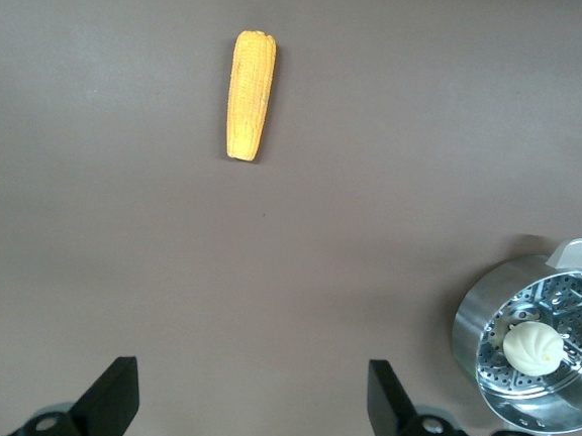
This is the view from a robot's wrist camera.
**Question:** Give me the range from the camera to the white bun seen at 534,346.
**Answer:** ~551 millimeters

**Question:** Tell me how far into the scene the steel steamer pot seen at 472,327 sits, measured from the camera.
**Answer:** ~547 millimeters

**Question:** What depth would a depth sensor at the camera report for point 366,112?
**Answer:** ~528 millimeters

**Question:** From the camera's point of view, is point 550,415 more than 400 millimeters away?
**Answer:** Yes

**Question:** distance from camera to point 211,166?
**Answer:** ~535 millimeters

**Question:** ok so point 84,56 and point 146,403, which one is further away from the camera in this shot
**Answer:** Point 146,403

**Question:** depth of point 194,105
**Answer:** ~519 millimeters

